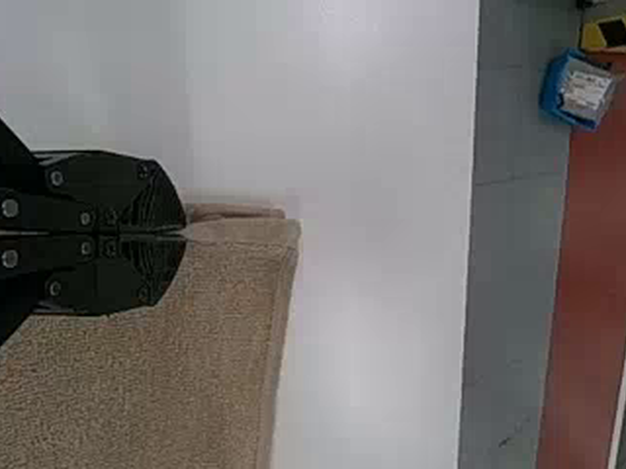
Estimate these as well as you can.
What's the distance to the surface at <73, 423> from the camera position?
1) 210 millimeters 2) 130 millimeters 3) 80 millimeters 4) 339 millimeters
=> 1
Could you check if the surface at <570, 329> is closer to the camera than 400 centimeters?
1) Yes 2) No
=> 1
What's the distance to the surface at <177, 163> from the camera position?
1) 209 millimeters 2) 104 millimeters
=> 1
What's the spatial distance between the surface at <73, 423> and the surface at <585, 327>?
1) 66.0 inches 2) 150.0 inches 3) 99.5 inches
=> 3
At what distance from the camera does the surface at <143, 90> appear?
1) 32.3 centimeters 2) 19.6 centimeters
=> 2
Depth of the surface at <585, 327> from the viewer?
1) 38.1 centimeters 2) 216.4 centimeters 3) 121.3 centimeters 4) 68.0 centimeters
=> 2
